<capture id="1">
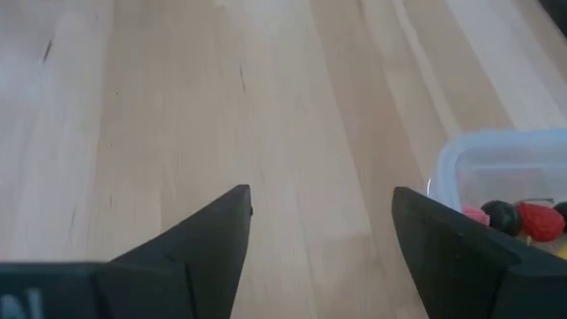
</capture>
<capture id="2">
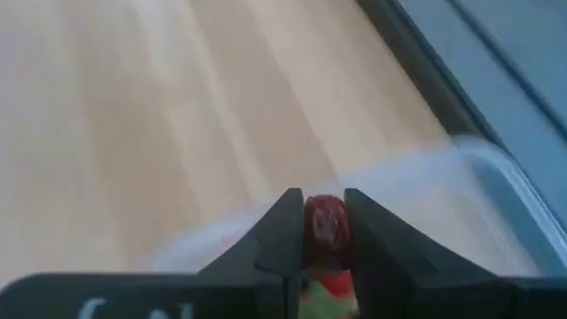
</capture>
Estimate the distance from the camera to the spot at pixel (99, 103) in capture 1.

approximately 25.0 cm

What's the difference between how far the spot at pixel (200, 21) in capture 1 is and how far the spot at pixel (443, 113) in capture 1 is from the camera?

approximately 4.0 cm

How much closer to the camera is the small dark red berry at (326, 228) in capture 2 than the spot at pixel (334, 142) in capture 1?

14.6 cm

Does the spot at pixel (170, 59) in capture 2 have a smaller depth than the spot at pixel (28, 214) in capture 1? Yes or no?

no

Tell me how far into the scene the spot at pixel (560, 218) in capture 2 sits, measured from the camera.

approximately 24.0 cm

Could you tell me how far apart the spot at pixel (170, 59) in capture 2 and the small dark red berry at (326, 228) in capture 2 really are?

approximately 20.7 cm

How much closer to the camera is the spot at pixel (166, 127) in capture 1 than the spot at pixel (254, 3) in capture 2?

4.7 cm

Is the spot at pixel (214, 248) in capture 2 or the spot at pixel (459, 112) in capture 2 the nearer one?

the spot at pixel (214, 248) in capture 2

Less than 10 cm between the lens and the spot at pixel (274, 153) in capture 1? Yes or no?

no

